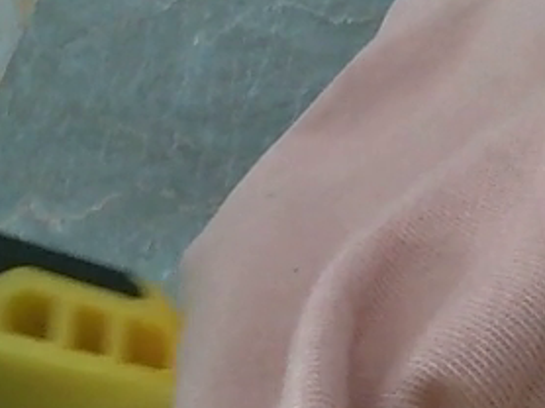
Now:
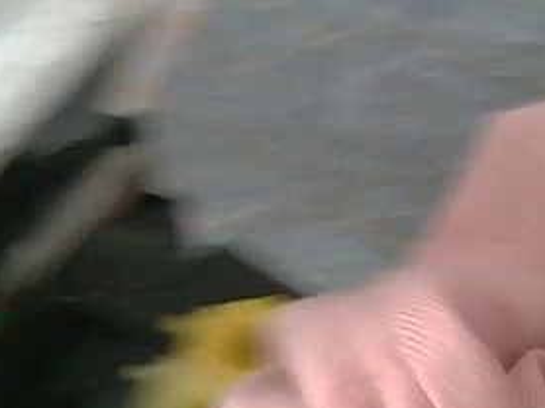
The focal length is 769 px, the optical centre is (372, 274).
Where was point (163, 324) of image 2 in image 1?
moved
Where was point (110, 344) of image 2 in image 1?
moved
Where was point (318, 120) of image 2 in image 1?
[166, 92]
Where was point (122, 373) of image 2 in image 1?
moved
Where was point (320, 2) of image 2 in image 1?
out of view
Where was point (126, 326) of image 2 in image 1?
moved
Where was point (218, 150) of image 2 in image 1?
[71, 135]
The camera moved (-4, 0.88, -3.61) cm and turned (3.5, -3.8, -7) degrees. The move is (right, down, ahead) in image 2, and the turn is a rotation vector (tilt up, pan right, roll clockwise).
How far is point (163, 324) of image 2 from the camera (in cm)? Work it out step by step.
Same point in image 1: it moved, so can't triangulate
Depth by eye ≈ 13.0 cm
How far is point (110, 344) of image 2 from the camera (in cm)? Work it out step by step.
Same point in image 1: it moved, so can't triangulate
Depth by eye ≈ 12.9 cm
